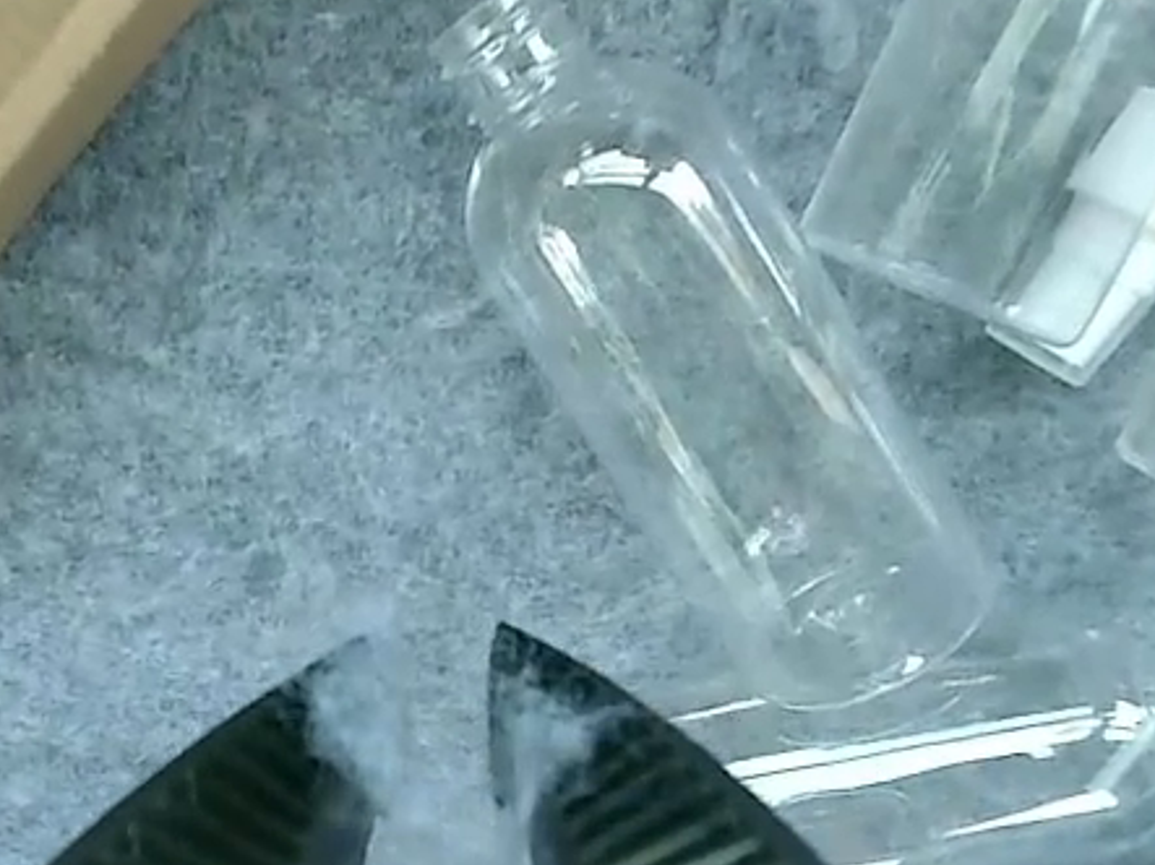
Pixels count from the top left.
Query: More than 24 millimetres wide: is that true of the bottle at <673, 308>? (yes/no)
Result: yes
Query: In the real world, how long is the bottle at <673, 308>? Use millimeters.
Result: 137
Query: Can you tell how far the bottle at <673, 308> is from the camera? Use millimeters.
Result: 191
